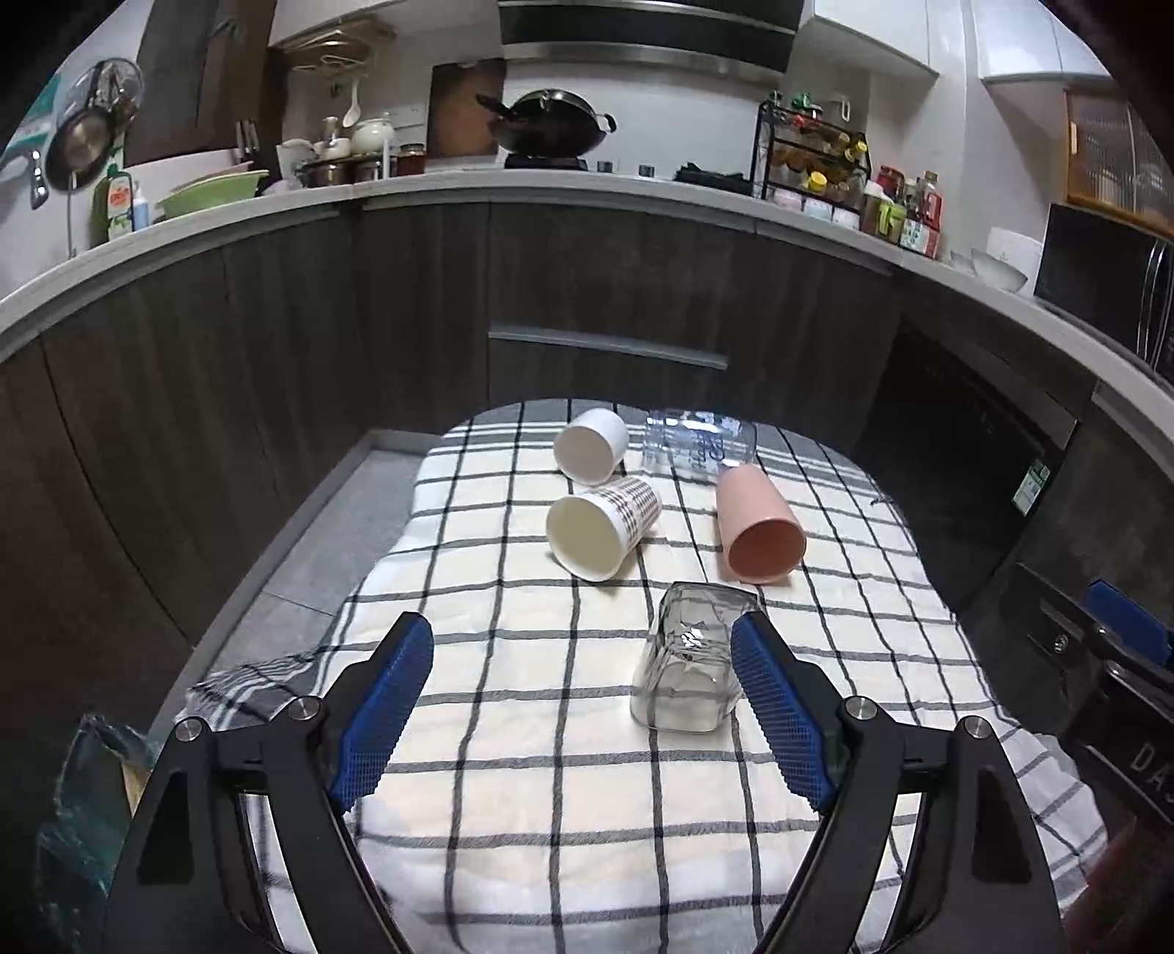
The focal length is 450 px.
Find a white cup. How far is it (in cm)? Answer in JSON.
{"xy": [591, 445], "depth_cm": 45.3}
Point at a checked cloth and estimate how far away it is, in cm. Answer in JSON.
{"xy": [514, 771], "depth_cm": 23.6}
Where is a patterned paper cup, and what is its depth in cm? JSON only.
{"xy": [599, 525], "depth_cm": 34.5}
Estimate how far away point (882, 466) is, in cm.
90.9
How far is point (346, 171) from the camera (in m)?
1.121
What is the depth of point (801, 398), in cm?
103.5
